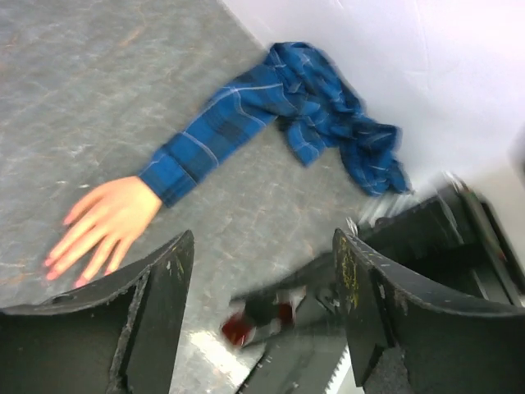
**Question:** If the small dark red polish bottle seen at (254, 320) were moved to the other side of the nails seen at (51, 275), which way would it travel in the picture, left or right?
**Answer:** Left

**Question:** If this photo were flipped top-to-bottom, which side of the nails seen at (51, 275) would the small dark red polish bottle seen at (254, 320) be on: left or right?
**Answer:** Right

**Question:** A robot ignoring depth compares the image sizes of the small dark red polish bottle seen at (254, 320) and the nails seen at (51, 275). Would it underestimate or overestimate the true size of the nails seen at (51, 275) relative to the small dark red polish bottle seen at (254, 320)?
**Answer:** Underestimate

